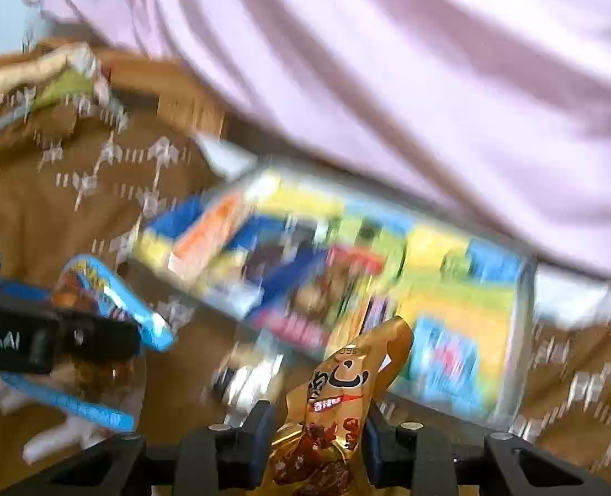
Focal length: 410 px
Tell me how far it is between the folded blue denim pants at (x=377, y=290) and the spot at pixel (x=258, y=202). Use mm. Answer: folded blue denim pants not visible
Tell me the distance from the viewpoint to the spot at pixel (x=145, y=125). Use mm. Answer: 494
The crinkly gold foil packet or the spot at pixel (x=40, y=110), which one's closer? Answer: crinkly gold foil packet
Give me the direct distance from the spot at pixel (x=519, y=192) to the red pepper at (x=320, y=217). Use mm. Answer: not in frame
